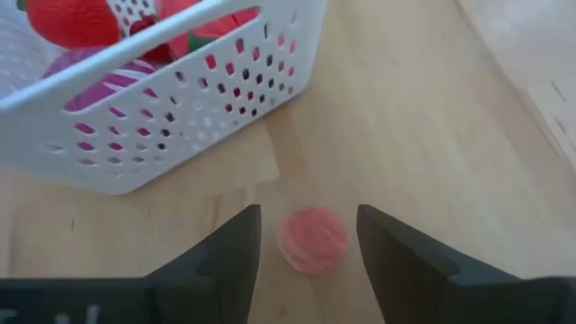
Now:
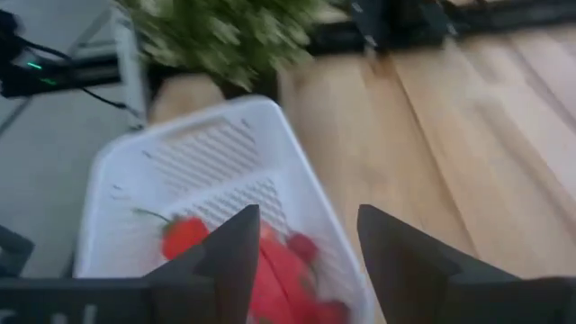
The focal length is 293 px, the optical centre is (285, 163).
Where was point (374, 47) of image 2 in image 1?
out of view
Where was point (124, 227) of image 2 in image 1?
out of view
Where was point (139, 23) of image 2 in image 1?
out of view
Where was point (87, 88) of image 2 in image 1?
out of view
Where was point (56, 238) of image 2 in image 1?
out of view
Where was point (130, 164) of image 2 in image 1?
out of view
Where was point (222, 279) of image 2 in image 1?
on the gripper
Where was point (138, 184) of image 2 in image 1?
out of view
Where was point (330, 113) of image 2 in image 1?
out of view
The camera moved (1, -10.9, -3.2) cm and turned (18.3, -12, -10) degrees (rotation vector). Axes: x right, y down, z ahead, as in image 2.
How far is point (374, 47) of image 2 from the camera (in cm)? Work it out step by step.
Same point in image 1: out of view, so can't triangulate
Depth ~ 40.6 cm
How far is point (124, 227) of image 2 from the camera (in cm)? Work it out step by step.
Same point in image 1: out of view, so can't triangulate
Depth ~ 22.4 cm
